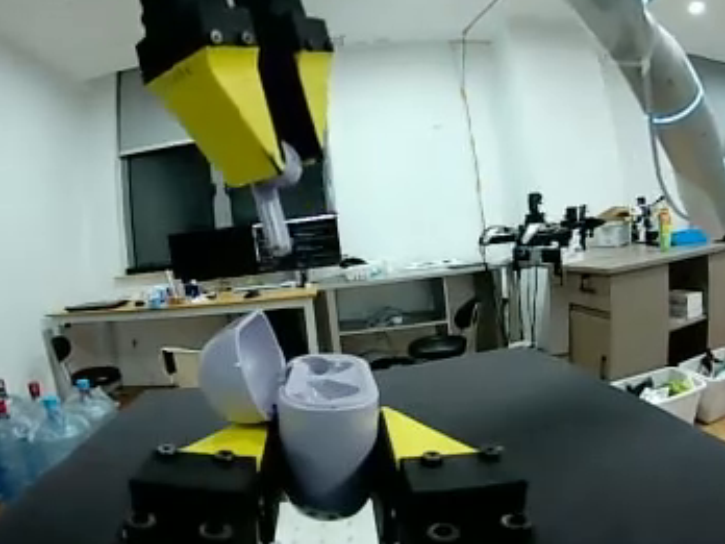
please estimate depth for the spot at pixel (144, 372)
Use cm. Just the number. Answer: 286
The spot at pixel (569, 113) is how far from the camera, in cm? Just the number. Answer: 281
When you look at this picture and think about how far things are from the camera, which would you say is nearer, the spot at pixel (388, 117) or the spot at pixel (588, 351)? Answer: spot at pixel (588, 351)
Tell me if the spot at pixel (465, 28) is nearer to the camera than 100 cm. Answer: nope
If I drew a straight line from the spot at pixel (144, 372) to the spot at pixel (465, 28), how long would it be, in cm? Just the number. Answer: 350
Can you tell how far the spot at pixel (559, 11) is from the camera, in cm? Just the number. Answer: 258
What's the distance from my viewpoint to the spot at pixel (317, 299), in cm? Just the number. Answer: 266
